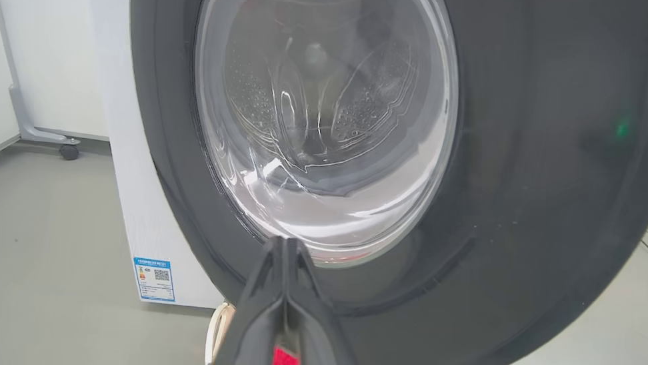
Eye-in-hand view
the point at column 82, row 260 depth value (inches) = 26.2
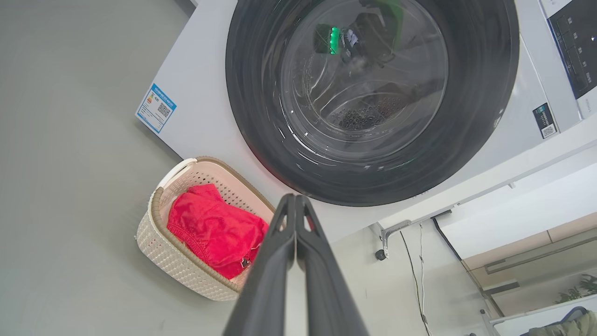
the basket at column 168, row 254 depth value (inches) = 14.3
